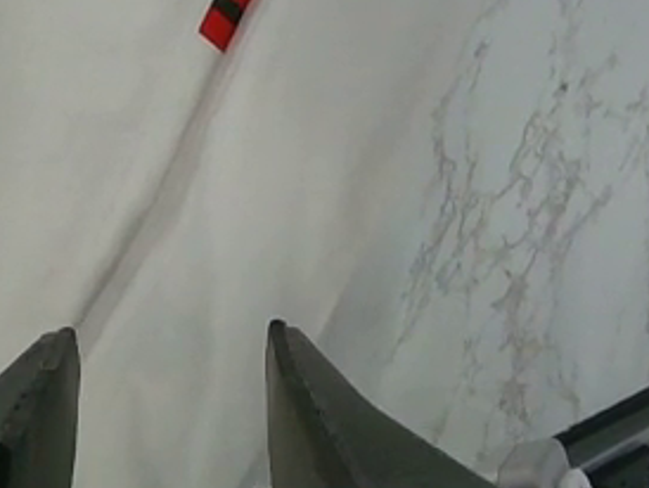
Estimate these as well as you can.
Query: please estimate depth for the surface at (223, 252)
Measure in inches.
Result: 14.3
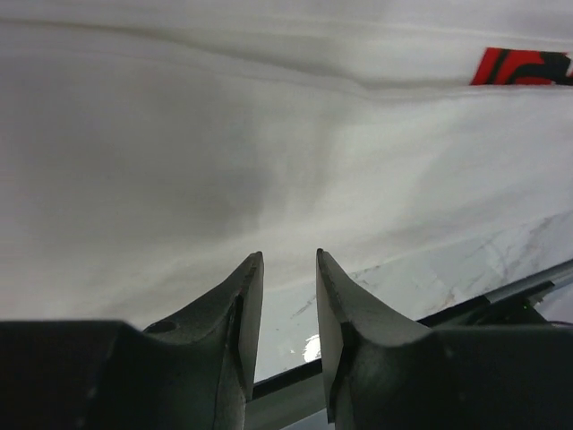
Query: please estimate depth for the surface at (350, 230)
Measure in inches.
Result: 7.9
